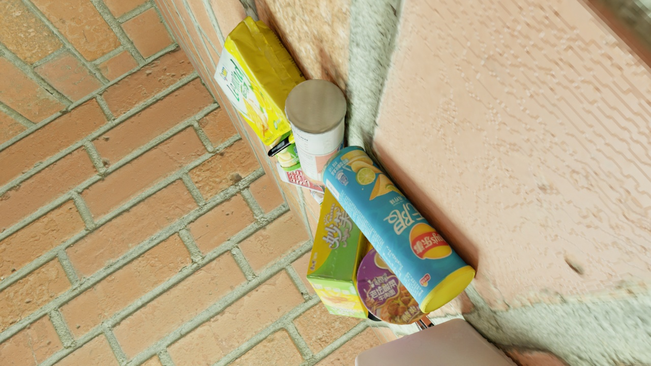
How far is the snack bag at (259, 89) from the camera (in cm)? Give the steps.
Edges: (225, 40), (290, 131)
Actual size across the line of sight ≈ 17.7 cm
Size in pixels = √((290 - 225)² + (131 - 40)²) = 112 px
Focal length ≈ 470 px
Depth = focal length × actual size / size in pixels = 470 × 17.7 / 112 = 74.3 cm
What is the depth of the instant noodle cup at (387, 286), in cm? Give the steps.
Edges: (365, 254), (418, 321)
Actual size across the line of sight ≈ 12.2 cm
Size in pixels = √((418 - 365)² + (321 - 254)²) = 85 px
Depth = focal length × actual size / size in pixels = 470 × 12.2 / 85 = 67.5 cm
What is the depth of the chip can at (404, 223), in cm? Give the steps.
Edges: (329, 159), (456, 297)
Actual size across the line of sight ≈ 22.0 cm
Size in pixels = √((456 - 329)² + (297 - 159)²) = 188 px
Depth = focal length × actual size / size in pixels = 470 × 22.0 / 188 = 55.0 cm
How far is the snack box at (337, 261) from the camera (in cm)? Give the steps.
Edges: (330, 192), (330, 313)
Actual size across the line of sight ≈ 19.4 cm
Size in pixels = 313 - 192 = 121 px
Depth = focal length × actual size / size in pixels = 470 × 19.4 / 121 = 75.4 cm
